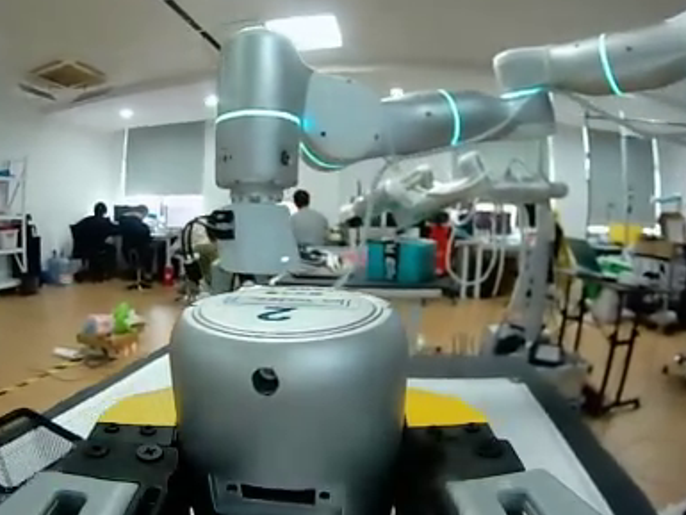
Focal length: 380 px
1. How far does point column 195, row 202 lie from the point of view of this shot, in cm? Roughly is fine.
495 cm.
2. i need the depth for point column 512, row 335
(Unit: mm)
2105 mm.
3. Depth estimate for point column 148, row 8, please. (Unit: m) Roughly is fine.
2.12 m.
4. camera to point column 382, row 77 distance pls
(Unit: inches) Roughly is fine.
146 in.
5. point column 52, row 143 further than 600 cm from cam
No.
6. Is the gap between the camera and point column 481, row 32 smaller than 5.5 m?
Yes.
